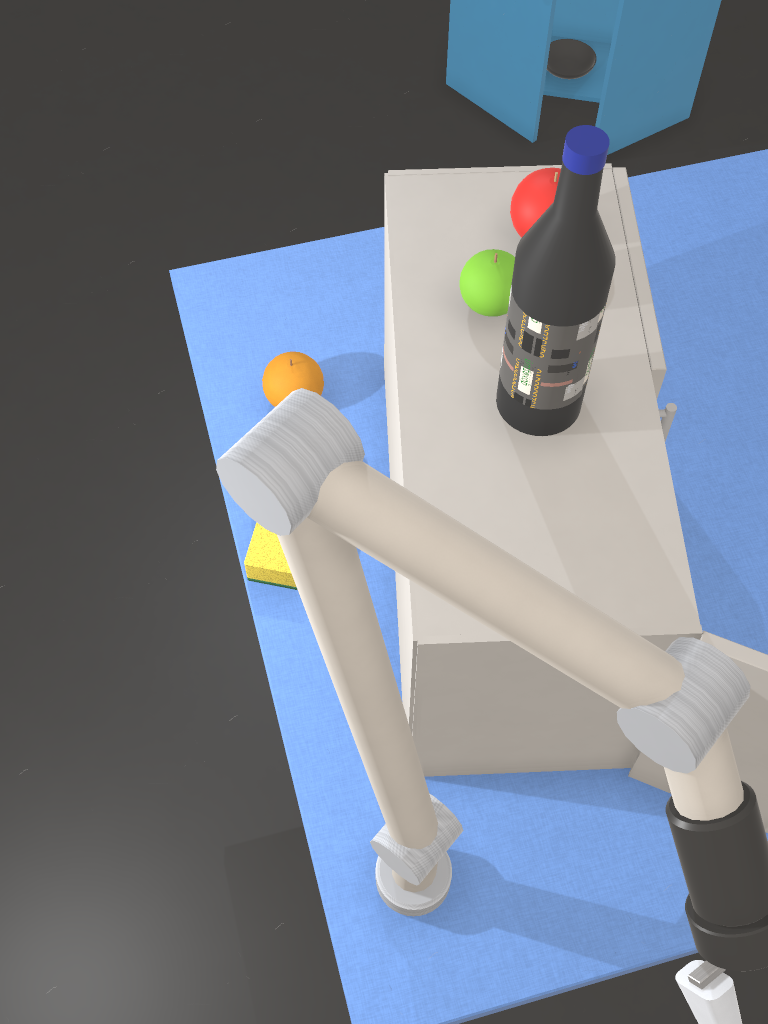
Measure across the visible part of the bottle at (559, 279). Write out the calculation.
True size ≈ 7.4 cm
Opposite edges: (513, 269), (608, 290)
Size in pixels = √((608 - 513)² + (290 - 269)²) = 97 px
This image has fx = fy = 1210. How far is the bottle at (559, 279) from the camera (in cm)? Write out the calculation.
Distance from the camera = focal length × true size / size in pixels = 1210 × 7.4 / 97 = 92.3 cm
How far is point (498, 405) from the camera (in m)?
1.07
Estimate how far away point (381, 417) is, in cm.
147.3
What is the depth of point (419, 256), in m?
1.17
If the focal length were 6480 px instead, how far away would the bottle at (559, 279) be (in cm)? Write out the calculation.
Distance from the camera = focal length × true size / size in pixels = 6480 × 7.4 / 97 = 494.4 cm
